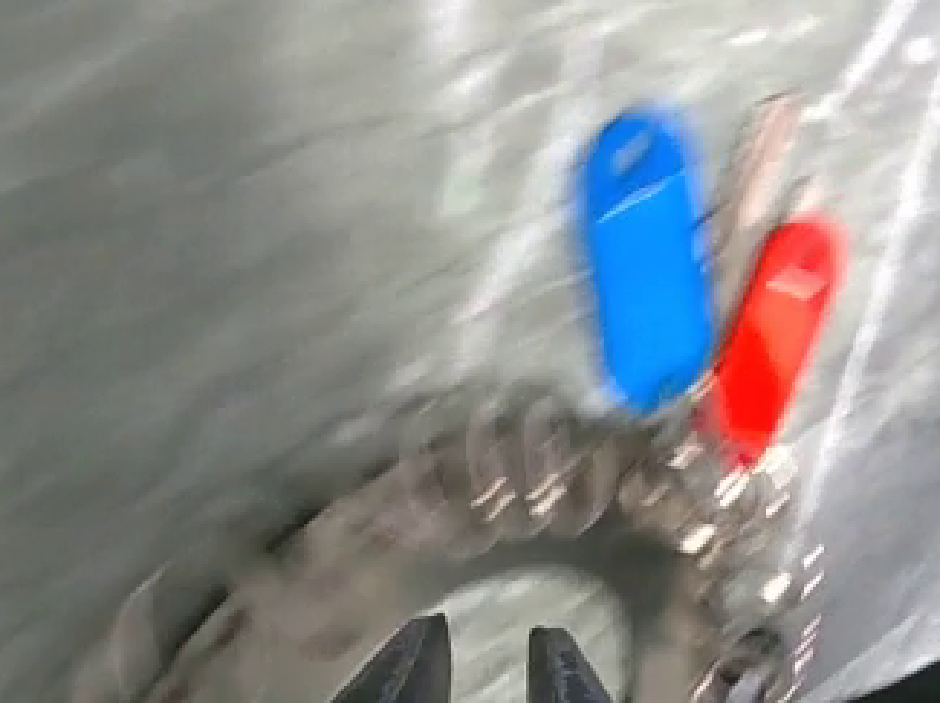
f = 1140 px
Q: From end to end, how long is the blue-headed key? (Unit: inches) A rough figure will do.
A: Somewhere around 2 inches.
